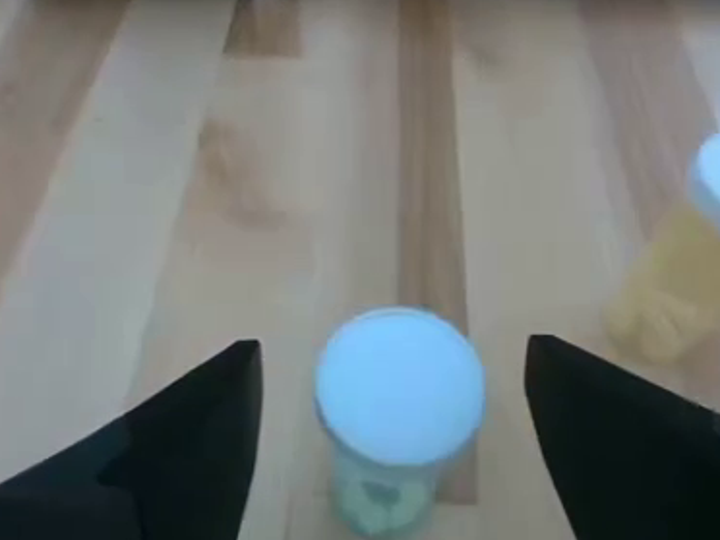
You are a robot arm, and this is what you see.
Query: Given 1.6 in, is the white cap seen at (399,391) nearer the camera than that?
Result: Nope.
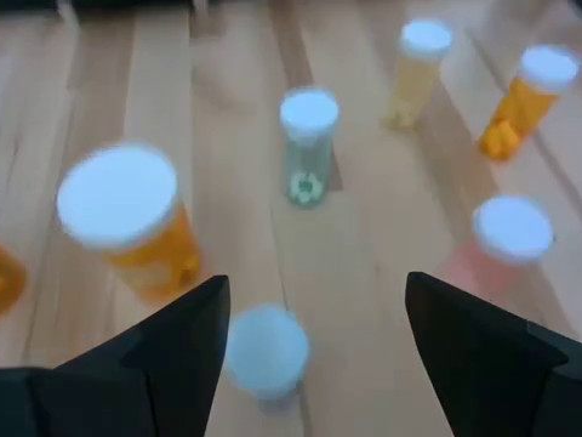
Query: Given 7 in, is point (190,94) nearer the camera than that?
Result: Nope.
